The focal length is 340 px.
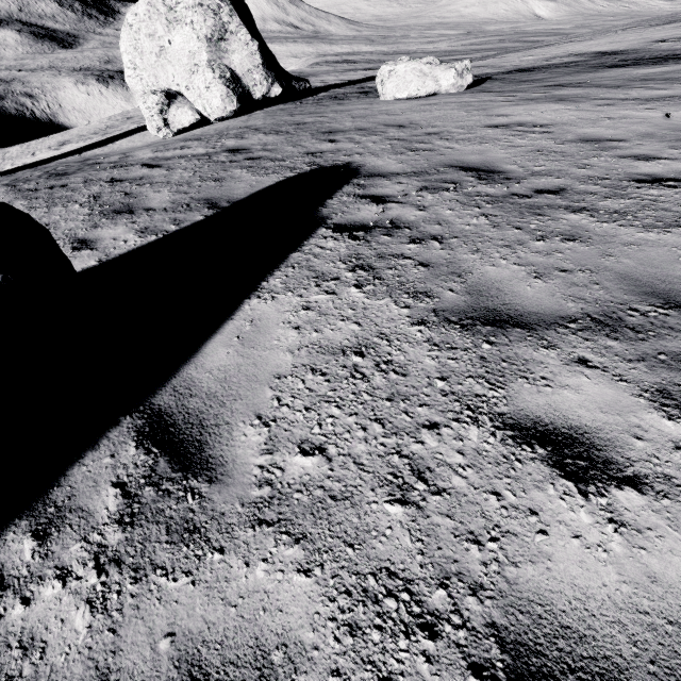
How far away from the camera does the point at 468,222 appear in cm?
410

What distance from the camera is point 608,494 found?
67.4 inches

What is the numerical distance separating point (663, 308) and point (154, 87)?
770 inches

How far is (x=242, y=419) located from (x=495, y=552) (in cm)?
160

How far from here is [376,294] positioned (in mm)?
3135

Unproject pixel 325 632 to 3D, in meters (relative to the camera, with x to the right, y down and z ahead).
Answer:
(-0.07, 1.24, 1.44)

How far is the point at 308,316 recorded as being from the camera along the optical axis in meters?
2.99

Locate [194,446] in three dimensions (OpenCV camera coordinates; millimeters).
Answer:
(-927, 670, 2156)

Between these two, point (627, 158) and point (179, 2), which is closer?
point (627, 158)

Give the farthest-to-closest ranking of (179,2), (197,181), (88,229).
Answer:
(179,2) > (197,181) > (88,229)

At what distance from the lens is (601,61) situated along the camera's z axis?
1389 centimetres

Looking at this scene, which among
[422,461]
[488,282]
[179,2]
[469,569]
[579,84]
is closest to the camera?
[469,569]

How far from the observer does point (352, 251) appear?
12.4 ft

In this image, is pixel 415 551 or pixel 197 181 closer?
pixel 415 551

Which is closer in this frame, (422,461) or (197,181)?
(422,461)

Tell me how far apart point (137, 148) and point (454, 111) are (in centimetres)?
1158

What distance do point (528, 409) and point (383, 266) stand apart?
1.96 meters

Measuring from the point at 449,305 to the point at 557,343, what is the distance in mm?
838

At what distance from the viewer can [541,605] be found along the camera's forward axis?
1432mm

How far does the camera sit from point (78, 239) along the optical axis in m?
4.78

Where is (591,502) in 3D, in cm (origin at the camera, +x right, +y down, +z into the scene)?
(125, 81, 169)

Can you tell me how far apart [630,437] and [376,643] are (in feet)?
5.62

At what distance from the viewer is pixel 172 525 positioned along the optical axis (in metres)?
1.82
